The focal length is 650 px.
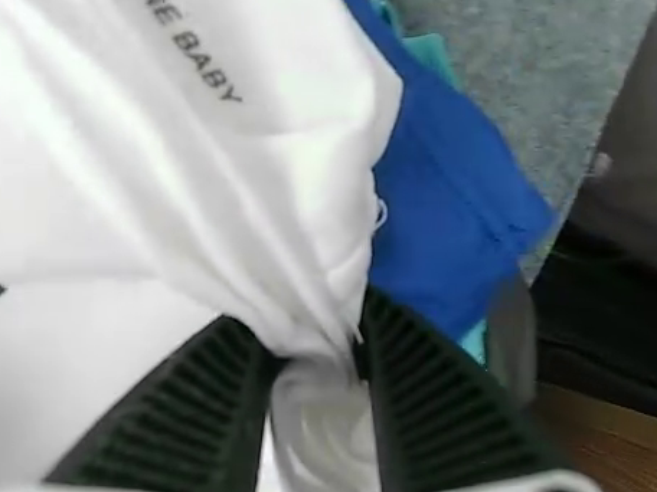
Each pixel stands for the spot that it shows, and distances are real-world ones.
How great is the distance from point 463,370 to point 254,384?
0.108 ft

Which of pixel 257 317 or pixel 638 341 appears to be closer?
pixel 257 317

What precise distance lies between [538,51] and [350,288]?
218 mm

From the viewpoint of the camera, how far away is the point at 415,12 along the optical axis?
0.29 metres

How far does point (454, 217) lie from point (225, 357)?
135 millimetres

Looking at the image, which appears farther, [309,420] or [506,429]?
[309,420]

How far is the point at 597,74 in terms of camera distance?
29.9cm

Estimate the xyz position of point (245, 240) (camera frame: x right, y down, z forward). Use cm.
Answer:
(-1.6, -0.1, 12.4)

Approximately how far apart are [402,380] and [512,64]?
0.757 ft

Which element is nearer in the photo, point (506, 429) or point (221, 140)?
point (506, 429)

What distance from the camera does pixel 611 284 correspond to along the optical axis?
109.3 centimetres

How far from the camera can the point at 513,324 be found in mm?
236

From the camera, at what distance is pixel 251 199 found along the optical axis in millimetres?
122

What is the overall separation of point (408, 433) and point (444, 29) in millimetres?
241

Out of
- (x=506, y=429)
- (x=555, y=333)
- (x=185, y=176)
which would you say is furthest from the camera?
(x=555, y=333)

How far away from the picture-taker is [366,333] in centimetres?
12.1

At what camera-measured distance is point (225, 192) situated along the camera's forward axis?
122 millimetres

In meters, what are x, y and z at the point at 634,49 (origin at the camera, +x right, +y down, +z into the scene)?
(0.149, -0.095, 0.307)

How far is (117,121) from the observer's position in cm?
11.6

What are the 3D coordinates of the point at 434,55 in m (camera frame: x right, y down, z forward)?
(0.045, -0.081, 0.271)

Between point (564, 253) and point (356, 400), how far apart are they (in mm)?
1033

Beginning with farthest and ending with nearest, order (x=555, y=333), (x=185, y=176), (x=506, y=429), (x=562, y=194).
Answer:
(x=555, y=333), (x=562, y=194), (x=185, y=176), (x=506, y=429)

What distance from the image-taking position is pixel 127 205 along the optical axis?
12.3cm
